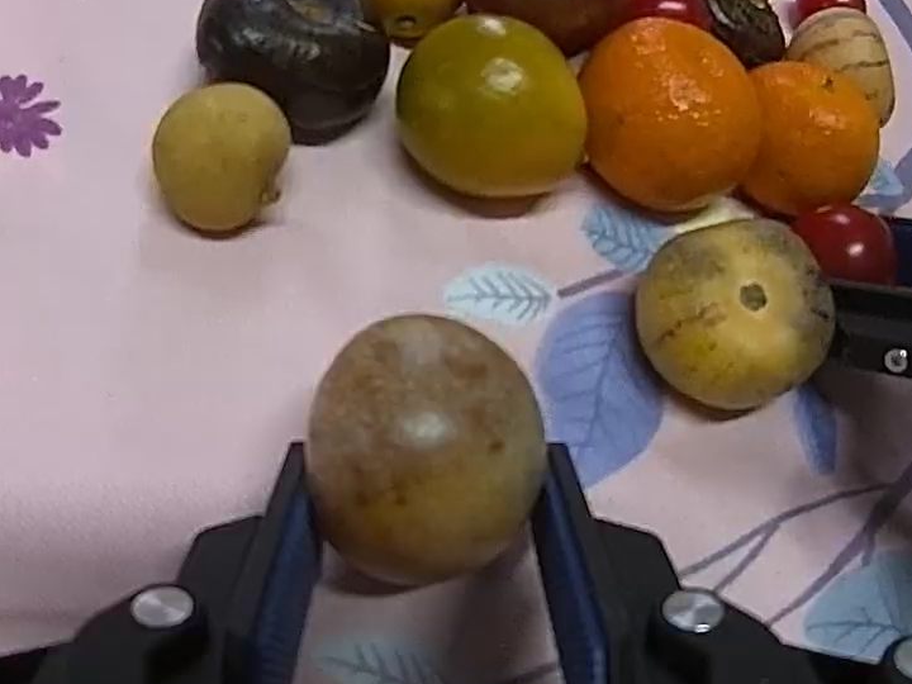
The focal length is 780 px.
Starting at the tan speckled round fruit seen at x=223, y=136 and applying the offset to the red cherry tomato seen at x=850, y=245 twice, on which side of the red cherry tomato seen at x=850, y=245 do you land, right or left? Right.
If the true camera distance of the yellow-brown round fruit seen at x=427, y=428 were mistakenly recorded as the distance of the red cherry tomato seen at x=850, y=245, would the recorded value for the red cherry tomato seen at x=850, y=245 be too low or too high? Too low.
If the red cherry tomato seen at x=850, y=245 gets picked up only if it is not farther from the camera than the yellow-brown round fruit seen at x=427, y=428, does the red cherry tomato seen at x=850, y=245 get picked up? No.
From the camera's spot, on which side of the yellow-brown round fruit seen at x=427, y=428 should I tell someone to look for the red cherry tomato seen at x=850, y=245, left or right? Right.
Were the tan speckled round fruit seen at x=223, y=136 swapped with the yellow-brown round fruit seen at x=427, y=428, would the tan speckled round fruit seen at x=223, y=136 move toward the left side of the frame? No.
